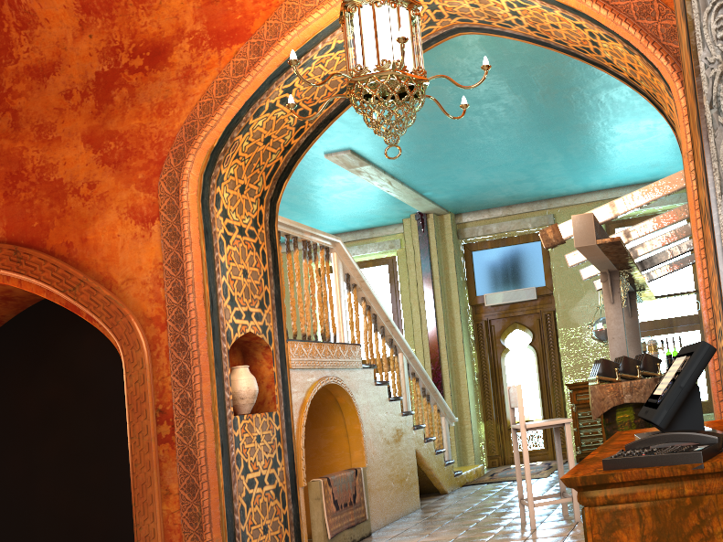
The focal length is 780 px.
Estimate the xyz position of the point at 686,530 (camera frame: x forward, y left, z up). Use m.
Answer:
(1.82, -0.82, -0.66)

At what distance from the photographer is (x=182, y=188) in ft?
20.7

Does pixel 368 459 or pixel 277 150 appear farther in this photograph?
pixel 368 459

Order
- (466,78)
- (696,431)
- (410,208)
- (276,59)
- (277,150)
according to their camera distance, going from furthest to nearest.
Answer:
1. (410,208)
2. (466,78)
3. (277,150)
4. (276,59)
5. (696,431)

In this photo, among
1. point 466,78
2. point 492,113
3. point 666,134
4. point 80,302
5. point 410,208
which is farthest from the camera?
point 410,208

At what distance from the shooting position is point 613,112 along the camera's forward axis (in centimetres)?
907

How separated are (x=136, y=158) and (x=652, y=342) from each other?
19.5 feet

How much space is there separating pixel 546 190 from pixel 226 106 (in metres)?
7.34

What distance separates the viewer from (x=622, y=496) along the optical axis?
6.20 feet

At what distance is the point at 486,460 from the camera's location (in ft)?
43.2

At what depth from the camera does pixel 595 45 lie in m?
5.83

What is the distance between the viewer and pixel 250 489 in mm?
6341

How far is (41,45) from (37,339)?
2504 millimetres

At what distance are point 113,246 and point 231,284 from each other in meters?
0.88

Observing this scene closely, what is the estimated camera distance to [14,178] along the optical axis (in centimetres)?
701

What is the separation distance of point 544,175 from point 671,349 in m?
3.62

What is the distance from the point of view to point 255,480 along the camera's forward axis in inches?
253

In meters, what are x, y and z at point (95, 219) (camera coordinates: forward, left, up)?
(6.67, 1.95, 0.37)

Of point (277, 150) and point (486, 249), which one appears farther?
point (486, 249)

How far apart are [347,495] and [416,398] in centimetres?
268

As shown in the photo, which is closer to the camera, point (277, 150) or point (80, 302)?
point (80, 302)

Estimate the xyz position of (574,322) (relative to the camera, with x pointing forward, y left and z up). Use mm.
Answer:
(12630, -3501, -837)

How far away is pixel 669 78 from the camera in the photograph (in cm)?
495
